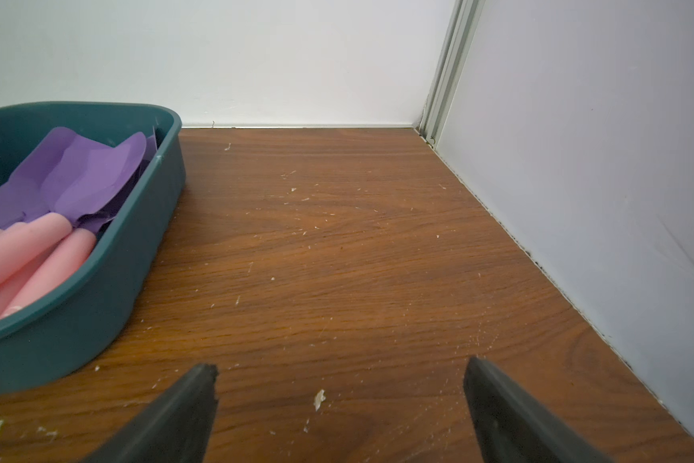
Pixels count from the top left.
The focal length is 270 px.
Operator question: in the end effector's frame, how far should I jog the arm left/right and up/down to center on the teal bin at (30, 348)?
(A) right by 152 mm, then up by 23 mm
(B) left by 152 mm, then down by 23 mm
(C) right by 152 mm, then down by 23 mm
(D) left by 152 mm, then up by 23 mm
(B) left by 152 mm, then down by 23 mm
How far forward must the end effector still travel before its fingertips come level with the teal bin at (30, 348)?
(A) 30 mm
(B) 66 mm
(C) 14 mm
(A) 30 mm
